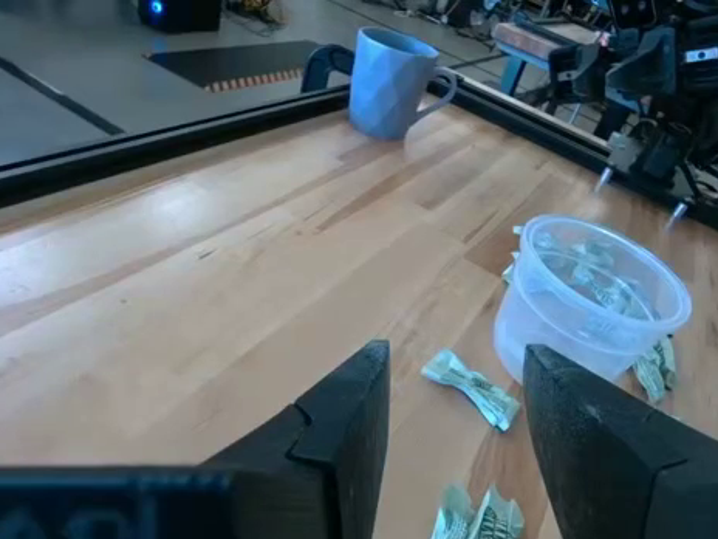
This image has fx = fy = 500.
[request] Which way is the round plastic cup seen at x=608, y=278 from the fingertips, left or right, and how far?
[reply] Right by 12.1 cm
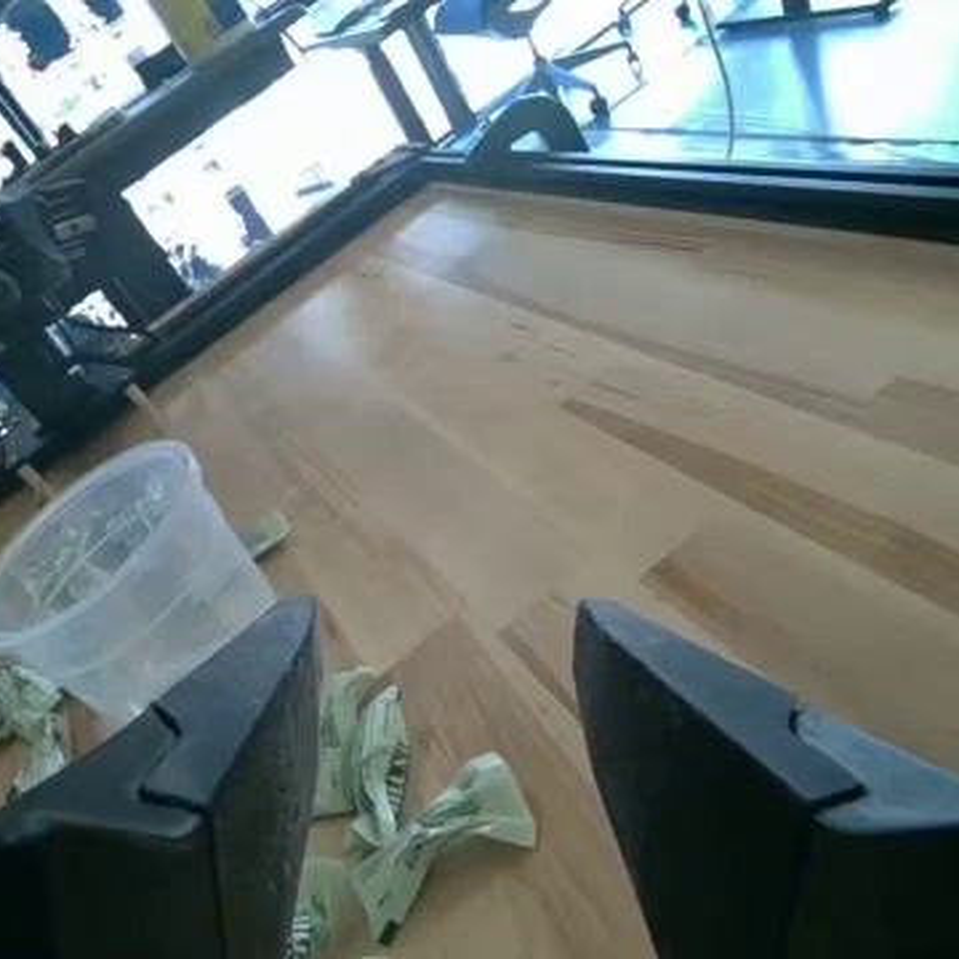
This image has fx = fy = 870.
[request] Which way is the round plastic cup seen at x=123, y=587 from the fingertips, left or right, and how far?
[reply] Left by 9.1 cm
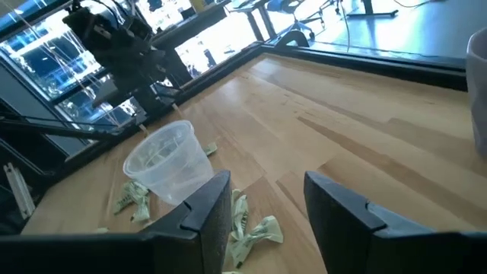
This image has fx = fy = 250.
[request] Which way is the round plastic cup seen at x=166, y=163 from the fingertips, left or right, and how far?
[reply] Left by 10.1 cm
